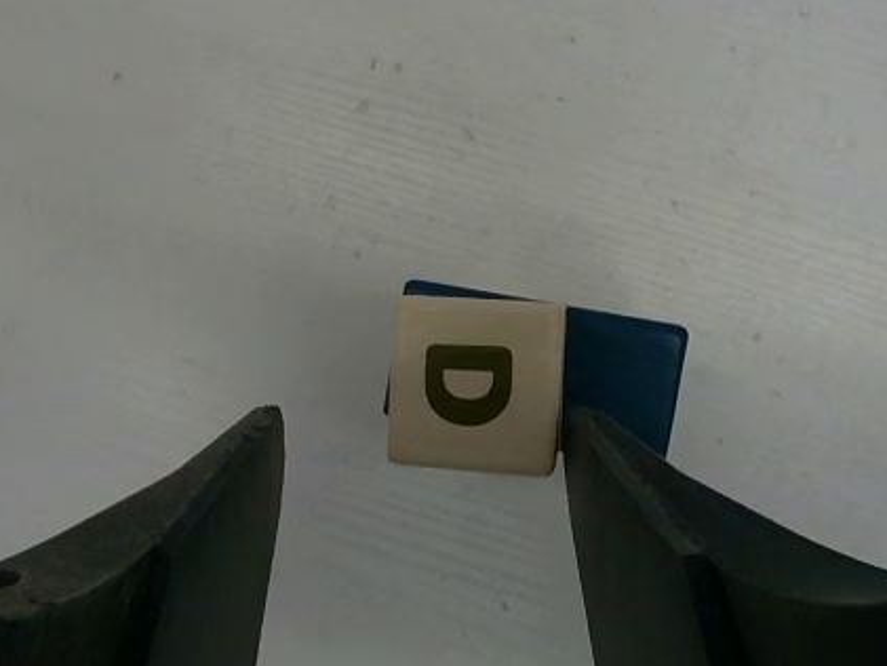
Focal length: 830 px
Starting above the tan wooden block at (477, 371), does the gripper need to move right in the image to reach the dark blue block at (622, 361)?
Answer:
Yes
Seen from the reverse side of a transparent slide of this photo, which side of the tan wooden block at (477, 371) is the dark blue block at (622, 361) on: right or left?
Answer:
Left
